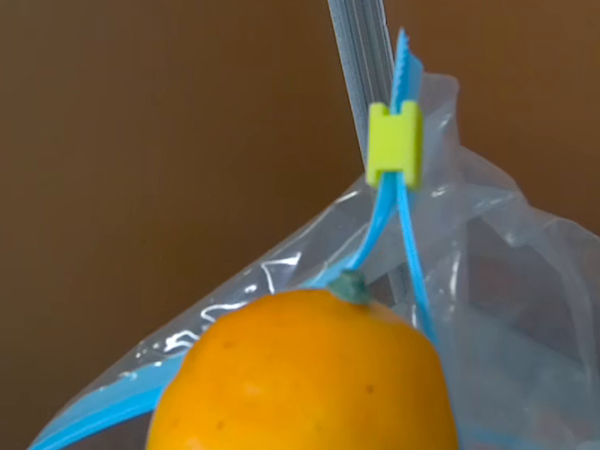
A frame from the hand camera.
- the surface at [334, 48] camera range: 24 inches
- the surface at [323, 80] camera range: 24 inches
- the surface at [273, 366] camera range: 3 inches
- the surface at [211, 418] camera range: 3 inches
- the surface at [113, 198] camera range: 20 inches
